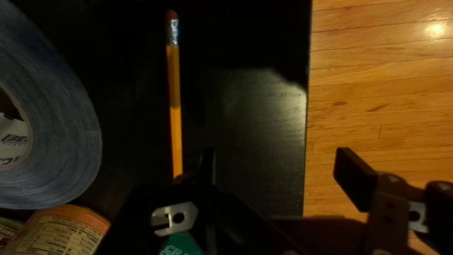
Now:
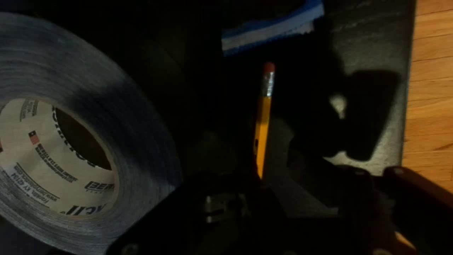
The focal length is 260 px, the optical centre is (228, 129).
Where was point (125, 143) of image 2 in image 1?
[32, 88]
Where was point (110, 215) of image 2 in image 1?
[28, 164]
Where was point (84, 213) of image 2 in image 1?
[1, 164]
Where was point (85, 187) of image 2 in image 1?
[2, 140]
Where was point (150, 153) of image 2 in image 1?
[60, 98]
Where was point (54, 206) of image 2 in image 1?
out of view
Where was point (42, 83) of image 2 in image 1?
out of view
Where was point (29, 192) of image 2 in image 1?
out of view
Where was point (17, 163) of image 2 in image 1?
out of view
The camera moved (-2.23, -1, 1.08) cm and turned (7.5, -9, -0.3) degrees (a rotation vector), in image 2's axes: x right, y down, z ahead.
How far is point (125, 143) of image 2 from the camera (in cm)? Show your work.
Same point in image 1: (32, 88)
Lens distortion: small
Without the rotation = (32, 88) rotated by (-7.5, 9, 0.3) degrees = (92, 124)
Disparity in x = 92 − 125 = -33 px
Pixels from centre = 92 − 228 = -136 px
Depth = (focal length × move right − pixels from centre × move ahead) / disparity = (260 × (-2.23) − (-136) × 1.08) / (-33) = (-579.8 − (-146.88)) / (-33) = -432.92 / (-33) = 13.1 cm
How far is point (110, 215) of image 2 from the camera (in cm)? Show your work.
Same point in image 1: (28, 164)
Lens distortion: small
Without the rotation = (28, 164) rotated by (-7.5, 9, 0.3) degrees = (82, 193)
Disparity in x = 82 − 110 = -28 px
Pixels from centre = 82 − 228 = -146 px
Depth = (focal length × move right − pixels from centre × move ahead) / disparity = (260 × (-2.23) − (-146) × 1.08) / (-28) = (-579.8 − (-157.68)) / (-28) = -422.12 / (-28) = 15.1 cm
